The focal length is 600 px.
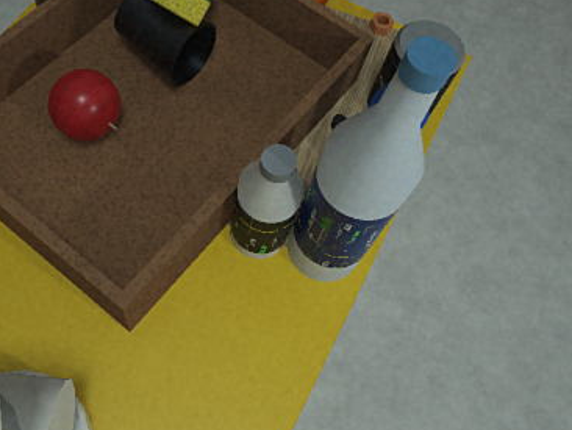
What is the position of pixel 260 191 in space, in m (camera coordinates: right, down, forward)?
(-0.023, -0.020, 0.509)

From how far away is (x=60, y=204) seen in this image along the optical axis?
0.601m

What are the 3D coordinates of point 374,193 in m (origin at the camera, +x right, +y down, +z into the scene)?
(0.063, -0.016, 0.445)

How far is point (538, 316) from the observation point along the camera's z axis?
4.711 ft

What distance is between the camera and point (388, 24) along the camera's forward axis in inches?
30.00

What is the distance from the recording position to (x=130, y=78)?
0.680 m

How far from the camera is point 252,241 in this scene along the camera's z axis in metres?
0.576

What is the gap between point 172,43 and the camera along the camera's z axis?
0.622 m

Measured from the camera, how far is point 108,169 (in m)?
0.626

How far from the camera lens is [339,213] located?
483mm

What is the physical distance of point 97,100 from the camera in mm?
582

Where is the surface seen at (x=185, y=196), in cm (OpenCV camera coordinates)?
(-10.8, -2.0, 62.8)
